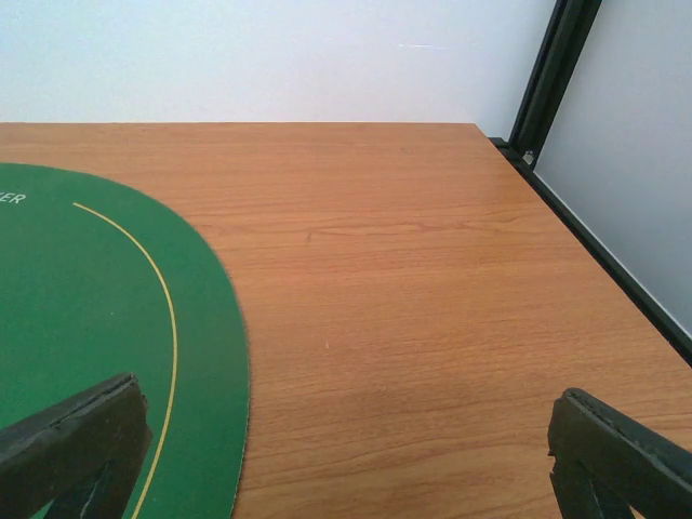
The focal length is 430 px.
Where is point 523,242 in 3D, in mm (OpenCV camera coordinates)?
(135, -12, 322)

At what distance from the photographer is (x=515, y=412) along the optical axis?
0.211 meters

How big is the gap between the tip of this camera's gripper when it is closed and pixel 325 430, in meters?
0.111

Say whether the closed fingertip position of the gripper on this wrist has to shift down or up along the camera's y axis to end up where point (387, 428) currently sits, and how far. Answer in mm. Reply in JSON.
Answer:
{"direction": "down", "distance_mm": 46}

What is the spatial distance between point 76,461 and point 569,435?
0.302 feet

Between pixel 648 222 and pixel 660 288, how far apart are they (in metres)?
0.056

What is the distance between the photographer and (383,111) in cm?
46.7

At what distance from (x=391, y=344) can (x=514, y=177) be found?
0.244 m

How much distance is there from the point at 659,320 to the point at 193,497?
1.154 feet

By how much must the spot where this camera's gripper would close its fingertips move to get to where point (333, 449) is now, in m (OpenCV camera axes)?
(-0.007, 0.052, 0.095)

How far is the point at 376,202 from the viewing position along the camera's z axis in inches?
13.76

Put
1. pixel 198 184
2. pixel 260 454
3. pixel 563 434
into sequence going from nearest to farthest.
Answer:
pixel 563 434, pixel 260 454, pixel 198 184

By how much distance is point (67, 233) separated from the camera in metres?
0.290

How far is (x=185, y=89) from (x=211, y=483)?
0.374m

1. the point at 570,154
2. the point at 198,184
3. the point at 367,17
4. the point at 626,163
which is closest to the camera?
the point at 198,184

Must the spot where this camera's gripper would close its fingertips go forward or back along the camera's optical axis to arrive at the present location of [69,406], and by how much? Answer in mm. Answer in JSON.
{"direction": "back", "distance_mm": 23}

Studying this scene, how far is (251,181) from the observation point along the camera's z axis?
14.27 inches

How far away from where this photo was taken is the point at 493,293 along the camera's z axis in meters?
0.277

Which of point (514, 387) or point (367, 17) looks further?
point (367, 17)

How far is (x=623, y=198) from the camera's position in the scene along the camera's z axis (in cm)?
38.1

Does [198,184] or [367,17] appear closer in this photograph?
[198,184]

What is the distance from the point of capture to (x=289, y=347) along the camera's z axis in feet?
0.757

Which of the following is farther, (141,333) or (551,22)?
(551,22)

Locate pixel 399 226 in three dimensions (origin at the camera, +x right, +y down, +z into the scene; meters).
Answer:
(0.041, -0.025, 0.326)

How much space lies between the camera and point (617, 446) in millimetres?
70

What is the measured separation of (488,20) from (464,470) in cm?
41.2

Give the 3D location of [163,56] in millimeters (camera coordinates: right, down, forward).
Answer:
(-173, -191, 397)
